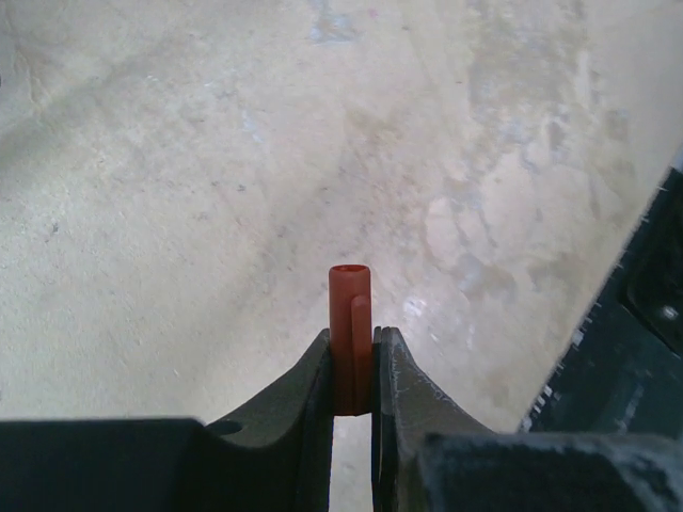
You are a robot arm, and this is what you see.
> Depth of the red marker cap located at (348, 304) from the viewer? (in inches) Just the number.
4.4
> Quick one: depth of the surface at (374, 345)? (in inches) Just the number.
4.7
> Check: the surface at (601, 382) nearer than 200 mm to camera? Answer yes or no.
No.
